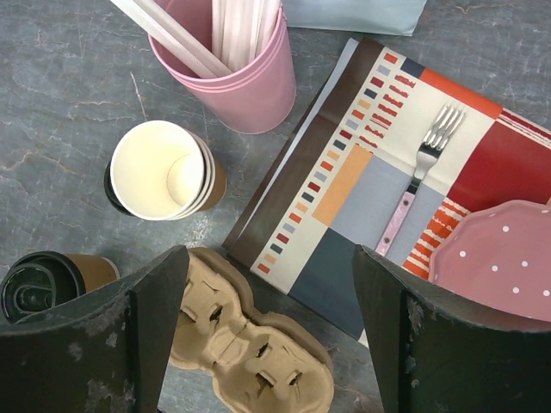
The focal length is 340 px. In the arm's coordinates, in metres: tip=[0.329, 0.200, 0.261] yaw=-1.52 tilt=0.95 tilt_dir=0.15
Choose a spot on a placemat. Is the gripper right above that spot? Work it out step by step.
Placemat: pixel (362, 181)
Going straight down, the gripper lands at: (300, 242)
Offset right in the image ≈ 0.072 m
Offset up in the image ≈ 0.068 m
Image right, in the arm's axes = (cos(yaw), sin(yaw)) = (cos(-1.52), sin(-1.52)) = (0.051, -0.999)
Image up, in the arm's axes = (-sin(yaw), cos(yaw)) = (0.999, 0.051)
Move = offset right × image right + offset up × image up = 0.072 × (0.051, -0.999) + 0.068 × (0.999, 0.051) = (0.072, -0.068) m
Target = tip + move = (0.329, 0.200) + (0.072, -0.068) = (0.401, 0.132) m
Distance to move = √(0.072² + (-0.068)²) = 0.099 m
Lined up (within 0.02 m)? 0.099 ≥ 0.02, so no
